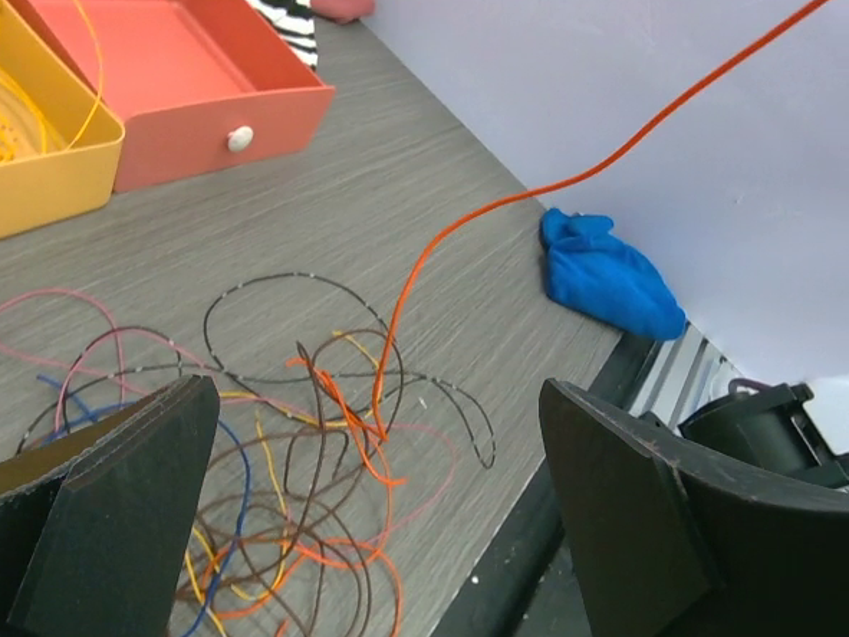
Without moving the red tray seen at x=198, y=71, would the gripper need to be moved left to get in line with it?

yes

Picture the gripper moving 840 mm forward the way it points: would its fingertips end up past the red tray seen at x=198, y=71?

yes

